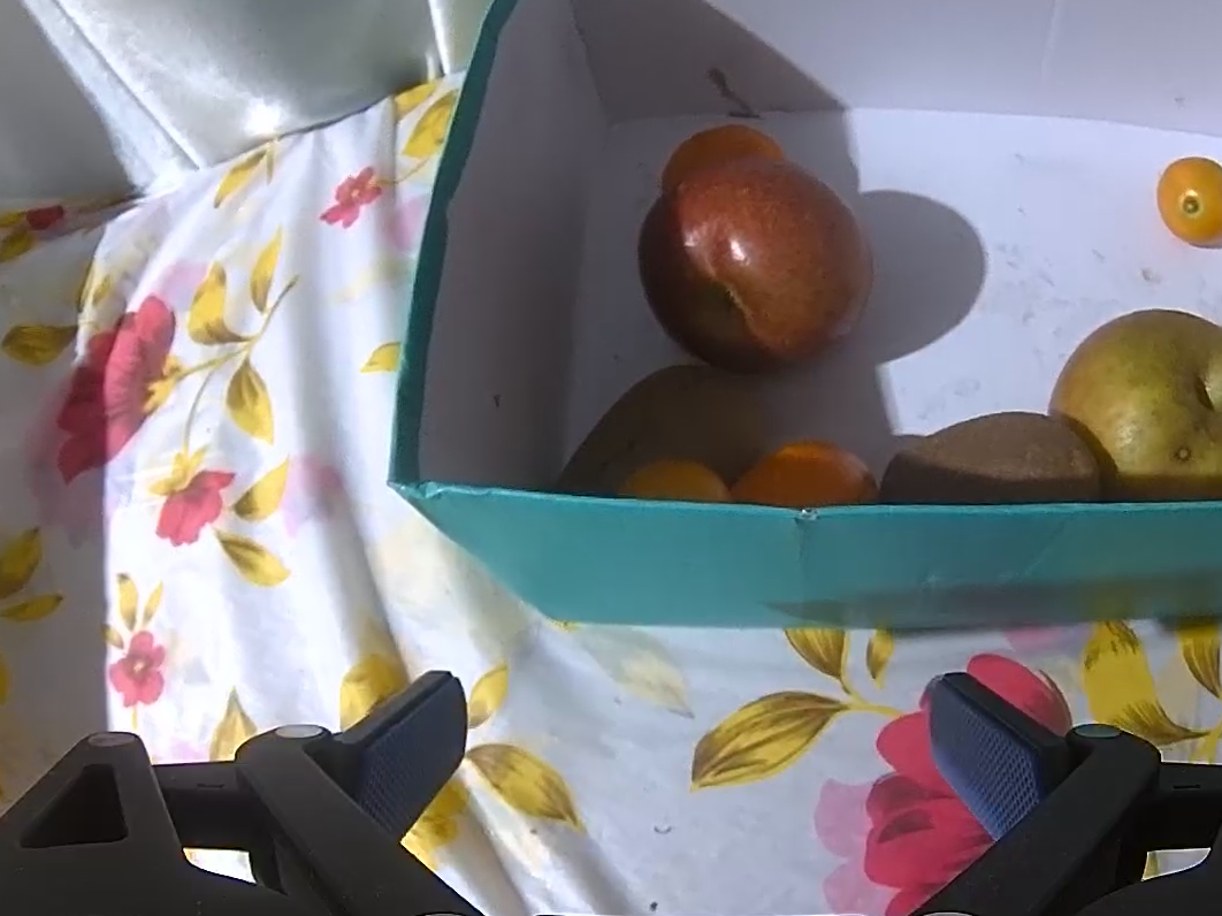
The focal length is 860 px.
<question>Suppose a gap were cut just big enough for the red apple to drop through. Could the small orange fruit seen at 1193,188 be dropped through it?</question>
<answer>Yes.</answer>
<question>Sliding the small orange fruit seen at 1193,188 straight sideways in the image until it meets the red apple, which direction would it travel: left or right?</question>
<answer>Left.</answer>
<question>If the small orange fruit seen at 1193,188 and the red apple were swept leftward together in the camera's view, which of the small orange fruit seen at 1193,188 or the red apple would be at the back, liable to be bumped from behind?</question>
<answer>The small orange fruit.</answer>
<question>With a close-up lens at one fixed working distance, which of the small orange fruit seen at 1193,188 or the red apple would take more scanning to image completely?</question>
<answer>The red apple.</answer>
